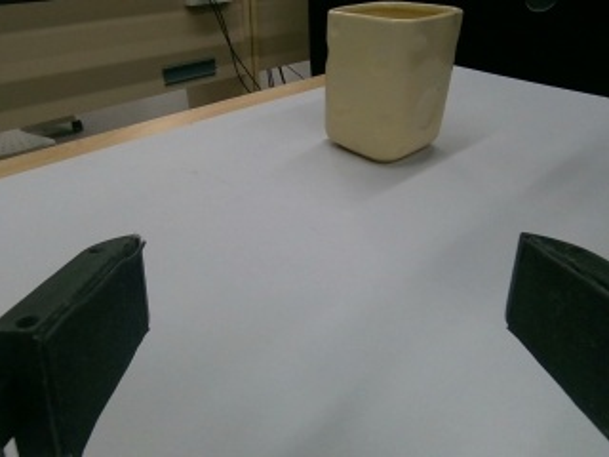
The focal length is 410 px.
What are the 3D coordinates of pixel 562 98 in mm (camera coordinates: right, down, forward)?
(294, -149, 485)

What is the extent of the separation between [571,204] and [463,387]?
7.41 inches

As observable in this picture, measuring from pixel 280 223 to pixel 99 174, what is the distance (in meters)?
0.168

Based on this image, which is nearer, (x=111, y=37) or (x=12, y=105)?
(x=12, y=105)

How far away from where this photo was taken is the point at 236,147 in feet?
1.230

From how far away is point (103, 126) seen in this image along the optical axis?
1955 mm

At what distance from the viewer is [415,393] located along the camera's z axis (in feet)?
0.574

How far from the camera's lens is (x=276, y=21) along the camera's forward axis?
1576mm

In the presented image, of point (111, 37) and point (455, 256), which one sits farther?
point (111, 37)

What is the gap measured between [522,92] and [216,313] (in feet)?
1.528

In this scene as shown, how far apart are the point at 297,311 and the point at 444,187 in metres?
0.167

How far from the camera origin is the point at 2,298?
8.43 inches

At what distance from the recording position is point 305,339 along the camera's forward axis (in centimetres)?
19.7

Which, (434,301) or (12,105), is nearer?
(434,301)

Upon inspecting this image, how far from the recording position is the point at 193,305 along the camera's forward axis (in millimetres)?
214

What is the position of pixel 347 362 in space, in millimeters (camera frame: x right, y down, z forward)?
(19, 60, 186)

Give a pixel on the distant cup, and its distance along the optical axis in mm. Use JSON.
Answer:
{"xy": [392, 77], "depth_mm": 300}

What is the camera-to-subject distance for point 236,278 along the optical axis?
0.756ft
